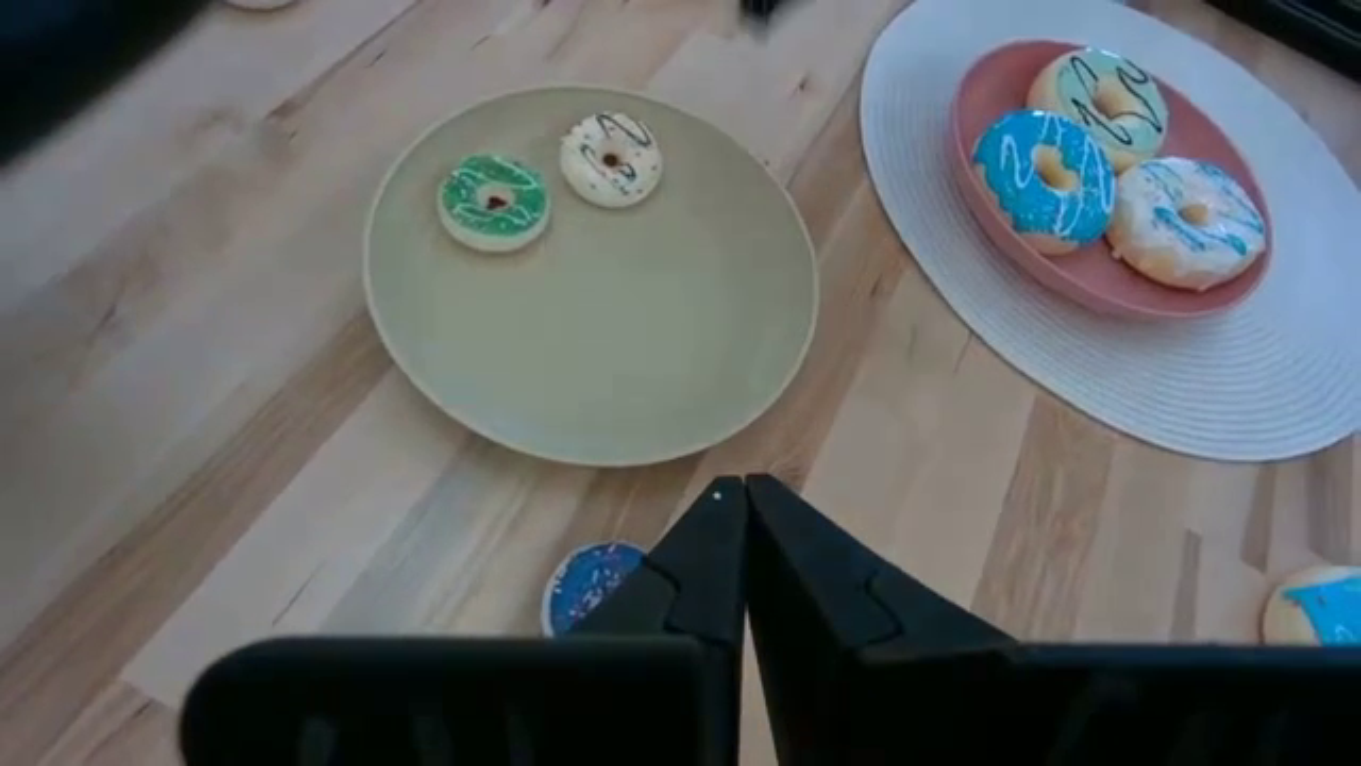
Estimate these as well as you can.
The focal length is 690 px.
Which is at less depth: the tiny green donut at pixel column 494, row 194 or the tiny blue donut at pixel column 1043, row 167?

The tiny green donut.

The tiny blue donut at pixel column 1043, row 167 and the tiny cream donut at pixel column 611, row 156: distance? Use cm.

23.4 centimeters.

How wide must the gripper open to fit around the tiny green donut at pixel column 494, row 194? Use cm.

4.8 centimeters.

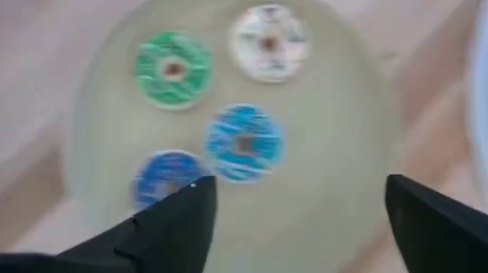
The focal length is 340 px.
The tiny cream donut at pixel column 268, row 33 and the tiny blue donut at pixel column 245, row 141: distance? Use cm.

6.9 centimeters.

